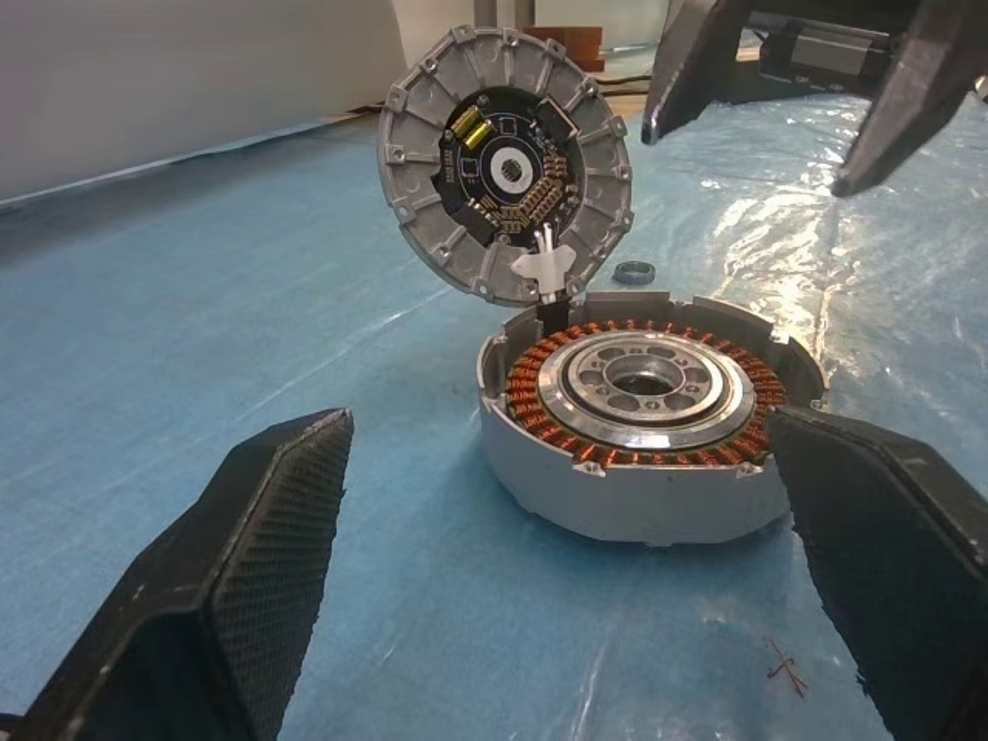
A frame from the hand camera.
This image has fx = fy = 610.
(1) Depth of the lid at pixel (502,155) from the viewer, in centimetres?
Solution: 20.1 centimetres
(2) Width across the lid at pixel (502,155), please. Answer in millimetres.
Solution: 87 millimetres
